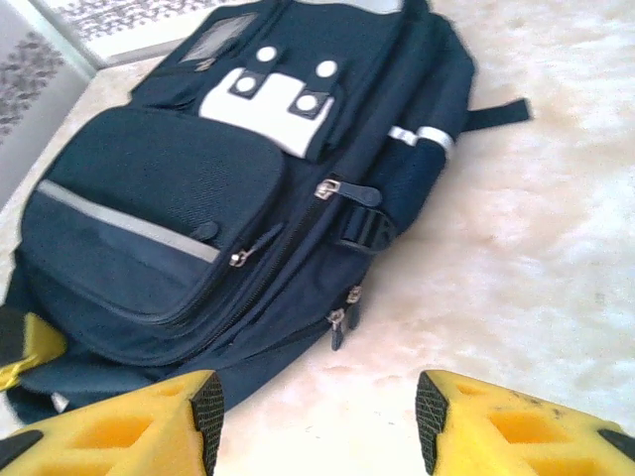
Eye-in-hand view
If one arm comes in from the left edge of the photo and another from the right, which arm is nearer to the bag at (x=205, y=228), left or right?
Left.
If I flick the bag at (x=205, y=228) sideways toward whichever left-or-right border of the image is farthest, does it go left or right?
Right.
